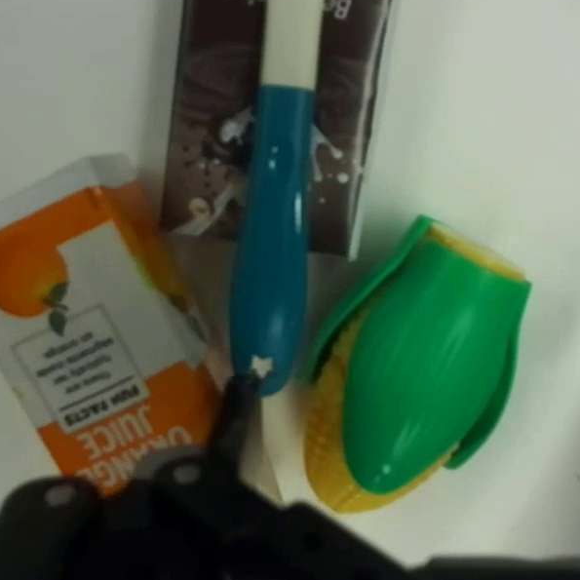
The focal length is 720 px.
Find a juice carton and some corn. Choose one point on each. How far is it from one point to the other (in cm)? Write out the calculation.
Juice carton: at (73, 335), depth ~ 14.4 cm
Corn: at (430, 375), depth ~ 14.4 cm
Gap across the image ~ 7.2 cm
Depth gap = 14.4 - 14.4 = 0.0 cm
Distance = sqrt(gap across the image**2 + depth gap**2) = sqrt(7.2**2 + 0.0**2) = 7.2 cm
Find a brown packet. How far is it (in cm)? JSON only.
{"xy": [202, 102], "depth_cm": 15.8}
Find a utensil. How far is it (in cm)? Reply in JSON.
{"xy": [275, 239], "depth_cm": 15.3}
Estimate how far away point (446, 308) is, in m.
0.146
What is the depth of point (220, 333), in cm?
17.8
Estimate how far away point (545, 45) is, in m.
0.178
